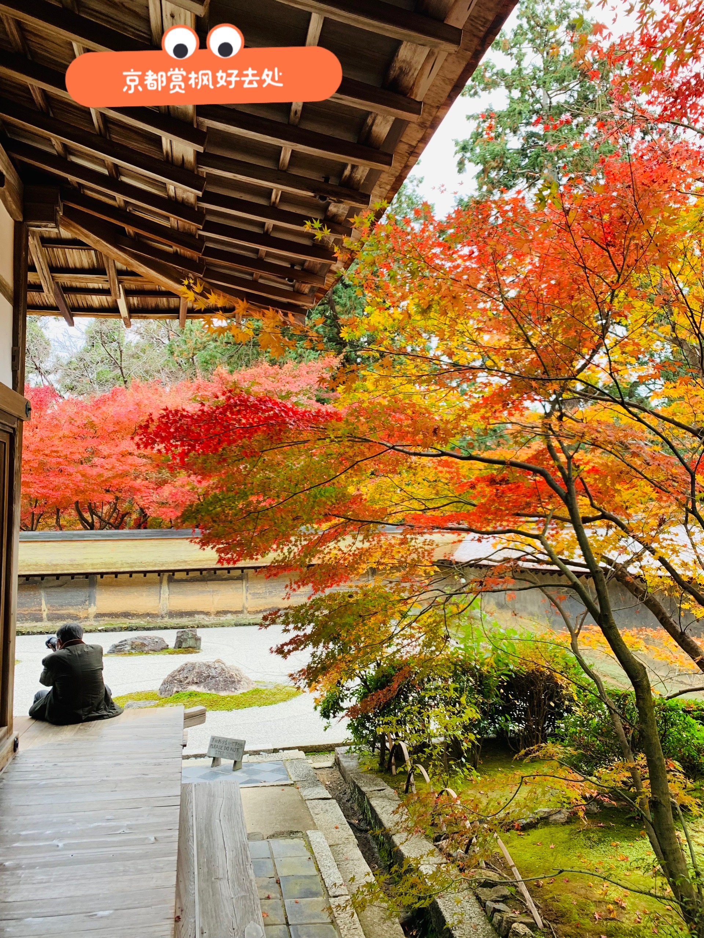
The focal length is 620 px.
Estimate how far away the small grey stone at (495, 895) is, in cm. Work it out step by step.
Endpoints: (475, 895), (511, 893)
Physical size ≈ 26.3 cm
Size in pixels = √((511 − 475)² + (895 − 893)²) = 36 px
Depth = focal length × physical size / size in pixels = 620 × 26.3 / 36 = 452.9 cm
